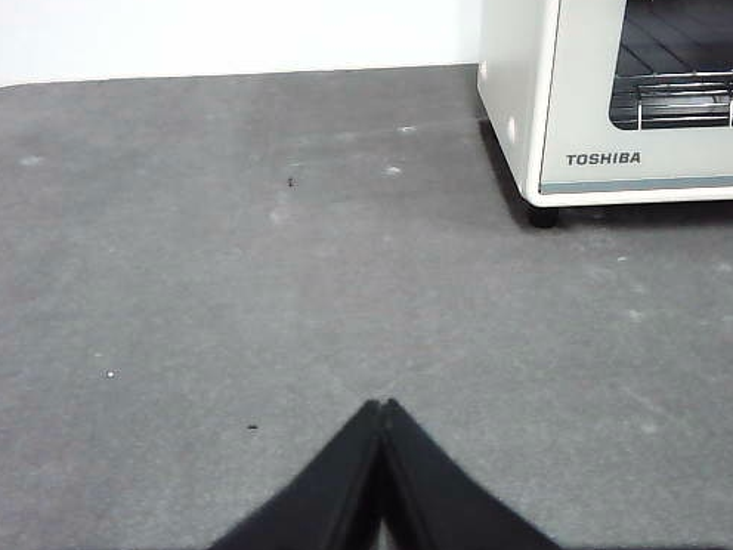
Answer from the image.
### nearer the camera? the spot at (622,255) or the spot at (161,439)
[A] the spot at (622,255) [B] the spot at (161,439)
B

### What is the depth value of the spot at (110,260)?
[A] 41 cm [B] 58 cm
A

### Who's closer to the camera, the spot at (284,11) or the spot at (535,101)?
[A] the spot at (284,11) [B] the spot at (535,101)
B

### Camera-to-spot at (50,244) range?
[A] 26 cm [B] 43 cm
B

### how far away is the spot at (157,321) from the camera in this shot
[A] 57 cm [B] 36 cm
B

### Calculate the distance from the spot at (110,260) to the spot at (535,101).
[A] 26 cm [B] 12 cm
A

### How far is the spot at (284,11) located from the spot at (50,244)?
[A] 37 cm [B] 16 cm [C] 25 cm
A

